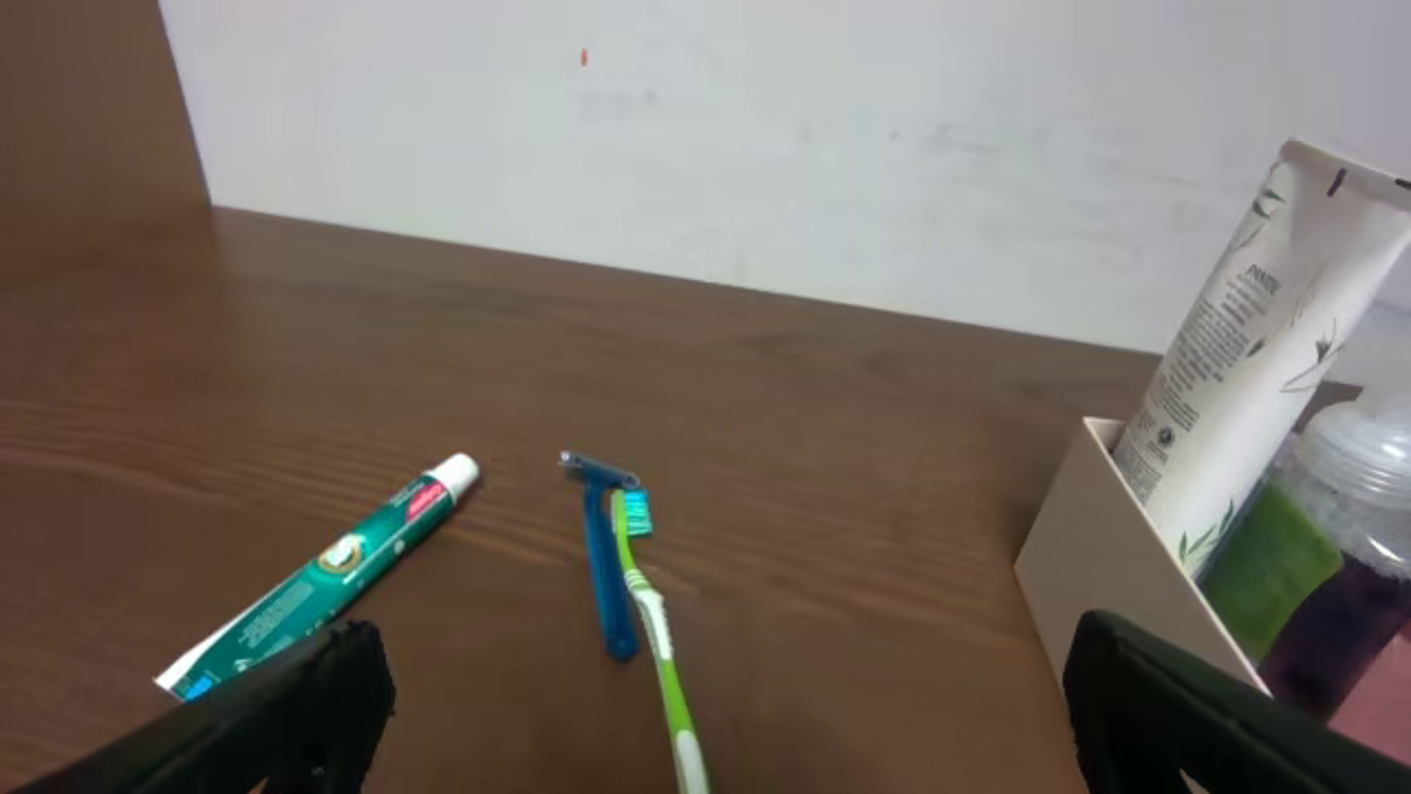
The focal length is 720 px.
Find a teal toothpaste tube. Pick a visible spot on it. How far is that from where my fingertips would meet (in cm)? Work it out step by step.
Where the fingertips would meet: pixel (703, 652), depth ≈ 9.5 cm
Teal toothpaste tube: pixel (316, 594), depth ≈ 28.3 cm
Forward = object depth − fingertip depth = 28.3 − 9.5 = 18.8 cm
Right of the fingertips ≈ -15.6 cm
Down from the fingertips ≈ 4.4 cm
Distance = √(forward² + right² + down²) = √(18.8² + (-15.6)² + 4.4²) = 24.8 cm
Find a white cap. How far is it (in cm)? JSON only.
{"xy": [457, 470], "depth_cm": 34.6}
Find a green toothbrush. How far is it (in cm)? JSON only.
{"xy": [629, 499], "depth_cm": 35.7}
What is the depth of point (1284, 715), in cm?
6.5
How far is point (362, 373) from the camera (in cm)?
44.8
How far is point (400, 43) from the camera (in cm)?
55.5
